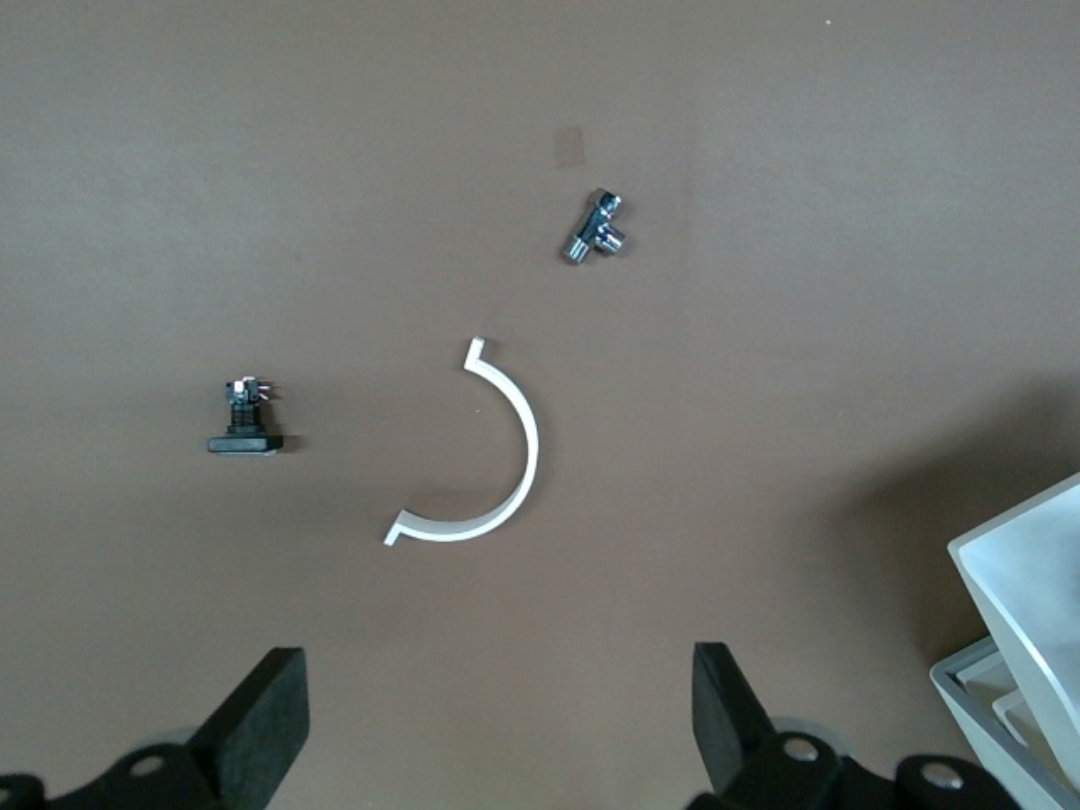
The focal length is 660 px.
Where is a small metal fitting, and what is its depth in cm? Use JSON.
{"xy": [594, 232], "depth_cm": 51.1}
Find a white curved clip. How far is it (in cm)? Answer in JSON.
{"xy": [410, 523], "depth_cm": 56.5}
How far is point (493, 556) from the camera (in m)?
0.583
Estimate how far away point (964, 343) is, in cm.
53.6
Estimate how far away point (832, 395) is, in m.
0.547
